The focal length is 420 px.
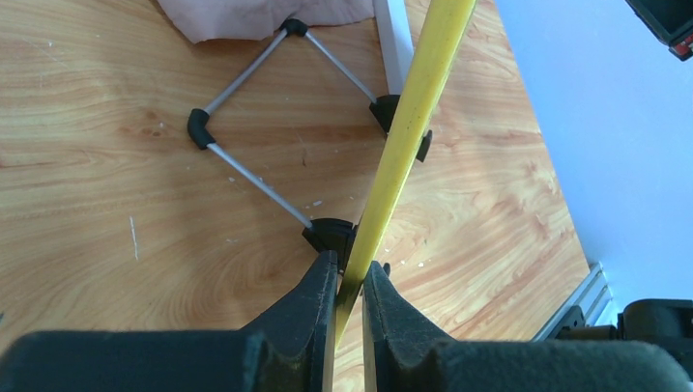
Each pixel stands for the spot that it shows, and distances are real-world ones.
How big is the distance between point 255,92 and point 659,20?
0.276 m

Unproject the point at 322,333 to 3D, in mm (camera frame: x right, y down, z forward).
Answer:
(-5, 27, 80)

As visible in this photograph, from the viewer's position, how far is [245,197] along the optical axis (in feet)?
0.881

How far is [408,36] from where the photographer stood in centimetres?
43.6

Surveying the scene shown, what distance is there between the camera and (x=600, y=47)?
2.375ft

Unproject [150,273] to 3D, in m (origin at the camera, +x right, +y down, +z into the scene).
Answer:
(-0.101, 0.040, 0.214)

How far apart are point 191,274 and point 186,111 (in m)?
0.100

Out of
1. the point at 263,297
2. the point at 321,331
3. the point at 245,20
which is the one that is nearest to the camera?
the point at 321,331

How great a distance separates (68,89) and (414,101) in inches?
8.05

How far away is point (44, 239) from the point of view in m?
0.187

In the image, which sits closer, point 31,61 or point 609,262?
point 31,61

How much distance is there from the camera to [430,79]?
8.3cm

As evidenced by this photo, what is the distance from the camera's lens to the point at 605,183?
0.742 meters

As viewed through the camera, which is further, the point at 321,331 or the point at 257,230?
the point at 257,230

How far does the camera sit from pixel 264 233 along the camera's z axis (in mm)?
271

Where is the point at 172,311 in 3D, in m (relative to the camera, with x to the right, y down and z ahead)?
(-0.091, 0.060, 0.215)

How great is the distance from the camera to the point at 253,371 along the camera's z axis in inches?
1.29

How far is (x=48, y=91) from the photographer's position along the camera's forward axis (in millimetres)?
207

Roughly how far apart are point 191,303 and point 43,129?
11.1 centimetres

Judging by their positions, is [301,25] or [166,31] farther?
[301,25]

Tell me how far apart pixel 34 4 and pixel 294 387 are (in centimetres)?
25.6

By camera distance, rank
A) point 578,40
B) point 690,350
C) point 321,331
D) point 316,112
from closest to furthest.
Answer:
point 321,331, point 316,112, point 690,350, point 578,40

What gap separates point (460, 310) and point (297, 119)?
0.784 ft
